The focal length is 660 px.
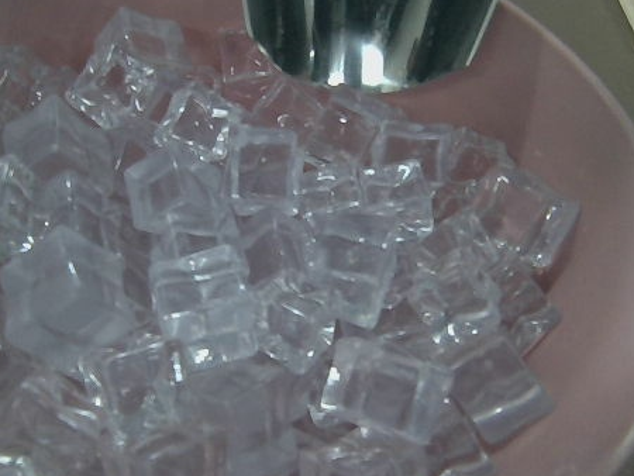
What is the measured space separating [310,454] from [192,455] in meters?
0.029

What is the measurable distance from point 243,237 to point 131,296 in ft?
0.118

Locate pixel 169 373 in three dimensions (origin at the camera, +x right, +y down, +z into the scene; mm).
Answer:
(-35, 32, 152)

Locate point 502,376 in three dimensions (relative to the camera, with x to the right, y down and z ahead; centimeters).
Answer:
(4.9, 3.7, 17.5)

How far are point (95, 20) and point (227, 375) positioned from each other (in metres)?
0.124

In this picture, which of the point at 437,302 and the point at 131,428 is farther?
the point at 437,302

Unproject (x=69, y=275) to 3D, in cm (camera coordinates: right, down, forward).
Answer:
(-5.8, 0.9, 15.1)

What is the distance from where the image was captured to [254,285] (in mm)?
176

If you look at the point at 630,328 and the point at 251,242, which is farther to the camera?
the point at 251,242

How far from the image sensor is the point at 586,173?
0.644 feet

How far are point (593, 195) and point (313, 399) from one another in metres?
0.100

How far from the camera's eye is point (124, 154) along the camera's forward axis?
0.191 meters

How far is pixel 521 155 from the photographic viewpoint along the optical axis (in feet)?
0.707

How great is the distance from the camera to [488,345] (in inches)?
6.98

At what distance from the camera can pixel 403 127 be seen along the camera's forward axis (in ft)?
0.714

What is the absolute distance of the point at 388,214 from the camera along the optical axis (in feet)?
0.647

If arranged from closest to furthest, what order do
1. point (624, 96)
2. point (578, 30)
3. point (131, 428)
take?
point (131, 428) < point (624, 96) < point (578, 30)

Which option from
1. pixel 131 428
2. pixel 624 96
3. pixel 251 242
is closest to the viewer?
pixel 131 428

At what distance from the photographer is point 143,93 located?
20.0cm

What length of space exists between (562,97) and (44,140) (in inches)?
5.95

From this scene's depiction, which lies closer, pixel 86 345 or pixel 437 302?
pixel 86 345

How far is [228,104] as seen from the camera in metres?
0.206

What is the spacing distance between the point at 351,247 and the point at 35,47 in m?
0.113
